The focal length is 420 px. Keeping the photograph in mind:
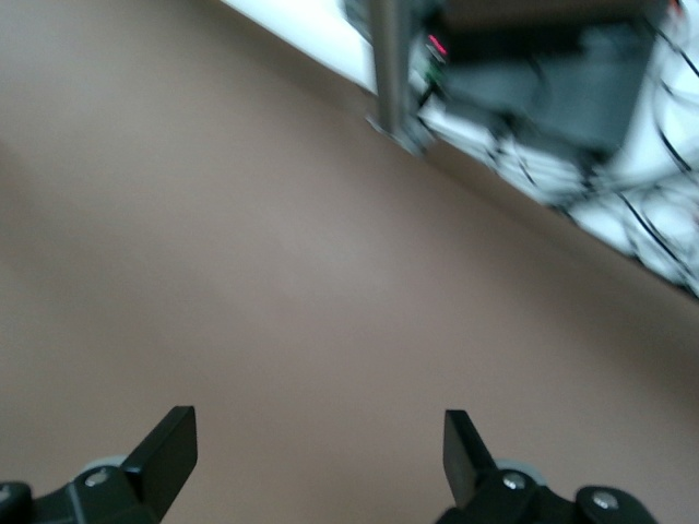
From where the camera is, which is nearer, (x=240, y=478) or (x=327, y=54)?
(x=240, y=478)

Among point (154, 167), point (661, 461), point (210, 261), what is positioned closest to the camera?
point (661, 461)

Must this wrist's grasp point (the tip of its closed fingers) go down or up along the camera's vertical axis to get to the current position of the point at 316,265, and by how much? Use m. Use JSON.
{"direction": "up", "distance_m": 0.057}

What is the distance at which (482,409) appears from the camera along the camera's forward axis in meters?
0.50

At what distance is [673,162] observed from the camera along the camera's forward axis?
0.53 metres

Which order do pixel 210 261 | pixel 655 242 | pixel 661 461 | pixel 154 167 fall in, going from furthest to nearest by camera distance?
1. pixel 154 167
2. pixel 210 261
3. pixel 655 242
4. pixel 661 461

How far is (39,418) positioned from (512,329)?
0.64 meters

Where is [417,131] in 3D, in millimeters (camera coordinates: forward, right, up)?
(602, 93, 188)

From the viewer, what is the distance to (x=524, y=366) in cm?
50.6

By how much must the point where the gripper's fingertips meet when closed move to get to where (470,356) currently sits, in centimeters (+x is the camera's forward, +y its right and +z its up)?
(35.3, 15.5, -5.4)

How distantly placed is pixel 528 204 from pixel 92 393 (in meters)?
0.64

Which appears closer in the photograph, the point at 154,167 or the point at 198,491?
the point at 198,491

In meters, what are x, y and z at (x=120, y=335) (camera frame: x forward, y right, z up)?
(0.582, -0.321, -0.100)

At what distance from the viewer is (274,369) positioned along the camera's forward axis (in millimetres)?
543

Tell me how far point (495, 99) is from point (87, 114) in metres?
0.64

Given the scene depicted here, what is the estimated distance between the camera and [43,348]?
0.59 metres

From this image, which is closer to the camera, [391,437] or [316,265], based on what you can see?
[391,437]

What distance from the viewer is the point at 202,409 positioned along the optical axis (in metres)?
0.54

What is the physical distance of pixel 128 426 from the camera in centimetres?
54.9

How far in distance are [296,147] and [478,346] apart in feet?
1.24

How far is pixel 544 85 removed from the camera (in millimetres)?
527

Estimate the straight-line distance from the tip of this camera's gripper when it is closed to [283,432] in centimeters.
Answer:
39.5

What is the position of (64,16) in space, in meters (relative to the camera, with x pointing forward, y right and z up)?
(0.752, -0.515, 0.443)

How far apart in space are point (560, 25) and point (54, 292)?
76.7 centimetres

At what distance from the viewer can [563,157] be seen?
53.8cm

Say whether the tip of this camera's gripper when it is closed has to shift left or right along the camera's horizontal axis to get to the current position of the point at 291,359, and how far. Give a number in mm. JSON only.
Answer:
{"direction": "left", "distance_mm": 68}

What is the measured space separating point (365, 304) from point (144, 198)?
373 mm
